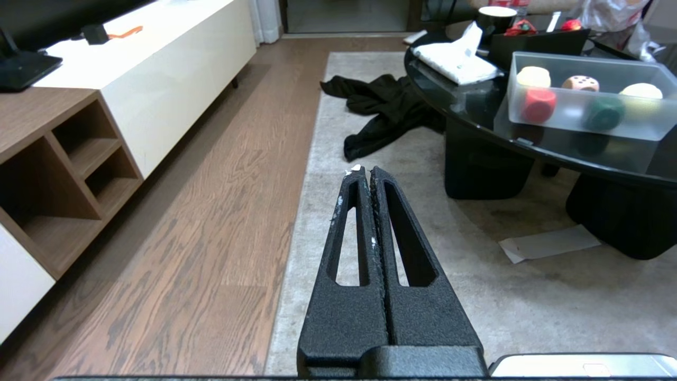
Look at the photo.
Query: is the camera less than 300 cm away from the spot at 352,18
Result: yes
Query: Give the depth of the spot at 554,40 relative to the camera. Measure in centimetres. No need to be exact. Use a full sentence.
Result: Judging by eye, the spot at 554,40 is 75 cm from the camera.
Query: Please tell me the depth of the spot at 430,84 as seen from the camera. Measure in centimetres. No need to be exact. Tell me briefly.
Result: The spot at 430,84 sits 78 cm from the camera.
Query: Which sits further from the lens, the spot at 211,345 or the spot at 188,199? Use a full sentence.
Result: Of the pair the spot at 188,199 and the spot at 211,345, the one farther out is the spot at 188,199.
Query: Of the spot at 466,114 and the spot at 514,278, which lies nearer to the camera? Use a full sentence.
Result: Of the spot at 466,114 and the spot at 514,278, the one in front from the camera's view is the spot at 466,114.
